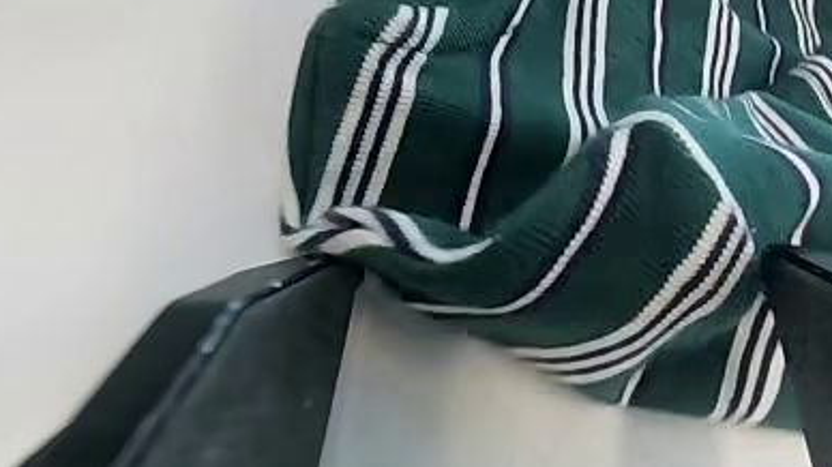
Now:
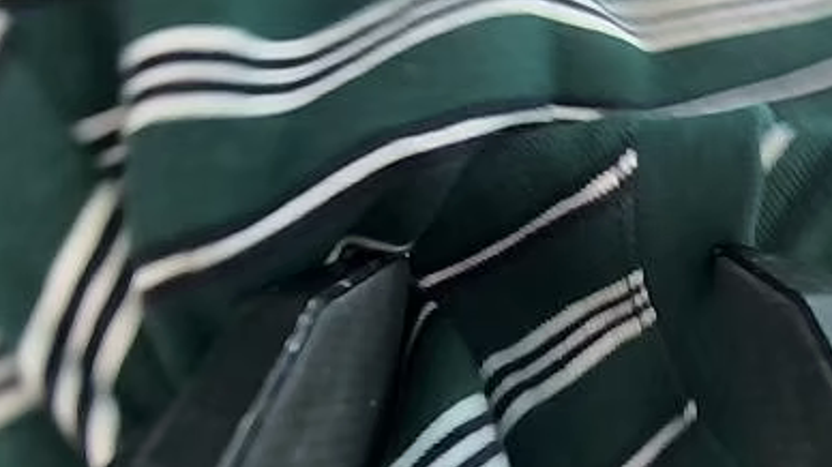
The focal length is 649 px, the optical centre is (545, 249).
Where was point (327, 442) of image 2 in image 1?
on the gripper
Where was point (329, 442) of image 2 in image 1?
on the gripper
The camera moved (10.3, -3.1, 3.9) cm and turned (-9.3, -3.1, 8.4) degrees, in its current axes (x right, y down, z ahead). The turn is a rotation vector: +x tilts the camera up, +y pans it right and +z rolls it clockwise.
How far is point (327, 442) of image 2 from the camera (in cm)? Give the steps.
Same point in image 1: it moves with the camera, so can't triangulate
Depth ≈ 7.0 cm
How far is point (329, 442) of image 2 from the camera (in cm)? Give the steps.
Same point in image 1: it moves with the camera, so can't triangulate
Depth ≈ 7.0 cm
